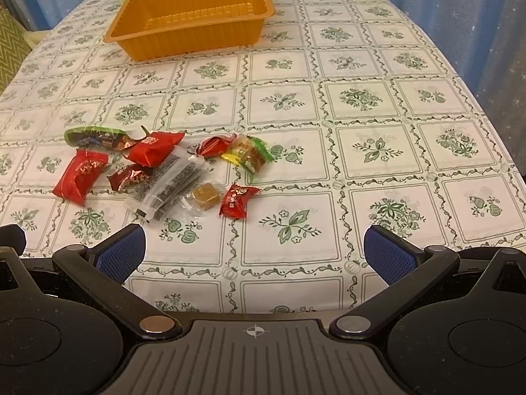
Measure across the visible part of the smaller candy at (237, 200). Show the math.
Physical size ≈ 3.4 cm
Edges: (228, 217), (246, 186)
Size in pixels = √((246 - 228)² + (217 - 186)²) = 36 px
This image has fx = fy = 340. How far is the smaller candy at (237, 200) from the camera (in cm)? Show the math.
Distance from the camera = focal length · physical size / size in pixels = 340 · 3.4 / 36 = 32.1 cm
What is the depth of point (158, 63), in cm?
51.7
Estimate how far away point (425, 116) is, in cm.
37.1
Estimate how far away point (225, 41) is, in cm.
50.9
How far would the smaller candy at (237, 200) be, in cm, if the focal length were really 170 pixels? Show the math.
Distance from the camera = focal length · physical size / size in pixels = 170 · 3.4 / 36 = 16.1 cm
